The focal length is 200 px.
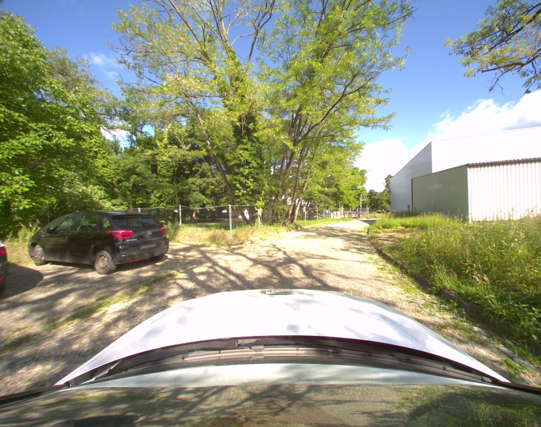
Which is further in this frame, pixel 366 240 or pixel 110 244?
pixel 366 240

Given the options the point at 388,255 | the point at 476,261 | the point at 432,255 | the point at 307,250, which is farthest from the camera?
the point at 307,250

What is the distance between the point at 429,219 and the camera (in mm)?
14649

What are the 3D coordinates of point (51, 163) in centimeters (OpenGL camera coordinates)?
(-1091, 238, -991)

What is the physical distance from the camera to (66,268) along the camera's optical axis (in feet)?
19.4

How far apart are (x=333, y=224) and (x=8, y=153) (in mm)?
23270

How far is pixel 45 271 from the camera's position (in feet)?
18.3

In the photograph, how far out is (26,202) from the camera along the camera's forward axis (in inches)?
336

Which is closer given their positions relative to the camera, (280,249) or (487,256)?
(487,256)

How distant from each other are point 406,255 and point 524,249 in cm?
247

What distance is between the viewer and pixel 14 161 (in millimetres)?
8543

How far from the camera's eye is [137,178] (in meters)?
23.3

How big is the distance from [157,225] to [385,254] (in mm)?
7632

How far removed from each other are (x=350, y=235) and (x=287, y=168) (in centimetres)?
634

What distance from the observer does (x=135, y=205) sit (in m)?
25.2

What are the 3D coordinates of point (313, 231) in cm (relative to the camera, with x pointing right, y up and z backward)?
(298, -147, -1545)

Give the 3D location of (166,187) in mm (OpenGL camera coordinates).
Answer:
(-12966, 2903, -24416)

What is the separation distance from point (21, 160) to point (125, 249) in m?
8.55

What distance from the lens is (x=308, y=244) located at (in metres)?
9.46

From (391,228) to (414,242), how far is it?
32.0 feet

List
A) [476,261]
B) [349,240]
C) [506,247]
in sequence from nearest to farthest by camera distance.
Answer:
[506,247], [476,261], [349,240]

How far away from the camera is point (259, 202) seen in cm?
1378

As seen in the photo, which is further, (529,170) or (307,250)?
(529,170)
